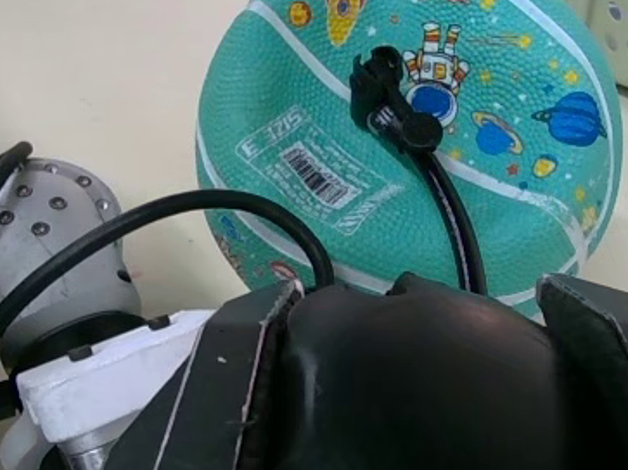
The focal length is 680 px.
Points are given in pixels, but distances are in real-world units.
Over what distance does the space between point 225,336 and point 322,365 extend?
11mm

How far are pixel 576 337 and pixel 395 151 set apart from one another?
0.17 metres

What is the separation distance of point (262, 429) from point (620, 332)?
3.8 centimetres

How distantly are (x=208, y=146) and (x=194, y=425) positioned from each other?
218 mm

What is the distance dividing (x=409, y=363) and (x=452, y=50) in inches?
7.59

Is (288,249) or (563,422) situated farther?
(288,249)

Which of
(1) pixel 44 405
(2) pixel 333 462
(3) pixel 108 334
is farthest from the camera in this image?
(3) pixel 108 334

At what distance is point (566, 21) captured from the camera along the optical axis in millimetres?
231

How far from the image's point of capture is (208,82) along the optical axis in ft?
0.94

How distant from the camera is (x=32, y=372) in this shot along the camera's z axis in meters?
0.18

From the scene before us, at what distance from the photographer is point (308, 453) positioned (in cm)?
6.6

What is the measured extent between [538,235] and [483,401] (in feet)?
0.57

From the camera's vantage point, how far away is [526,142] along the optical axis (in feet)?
0.77

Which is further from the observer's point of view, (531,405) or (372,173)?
(372,173)

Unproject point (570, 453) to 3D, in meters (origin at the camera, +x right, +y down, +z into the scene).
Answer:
(0.026, 0.022, 0.066)

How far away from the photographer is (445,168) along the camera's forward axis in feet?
0.79

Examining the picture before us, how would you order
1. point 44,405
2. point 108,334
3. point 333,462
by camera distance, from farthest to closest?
point 108,334 → point 44,405 → point 333,462

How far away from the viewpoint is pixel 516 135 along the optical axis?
0.23 metres

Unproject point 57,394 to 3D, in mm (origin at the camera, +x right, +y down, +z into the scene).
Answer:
(-62, 39, 167)

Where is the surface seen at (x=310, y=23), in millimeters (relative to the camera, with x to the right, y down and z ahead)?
(-1, -81, 265)

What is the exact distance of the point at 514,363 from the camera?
72mm

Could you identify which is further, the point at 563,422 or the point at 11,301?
the point at 11,301

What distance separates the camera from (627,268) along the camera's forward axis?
36.6 cm
